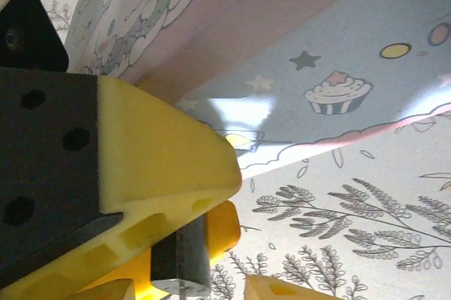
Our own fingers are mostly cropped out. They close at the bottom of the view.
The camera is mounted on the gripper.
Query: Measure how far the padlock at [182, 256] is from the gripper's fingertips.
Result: 1.7 cm
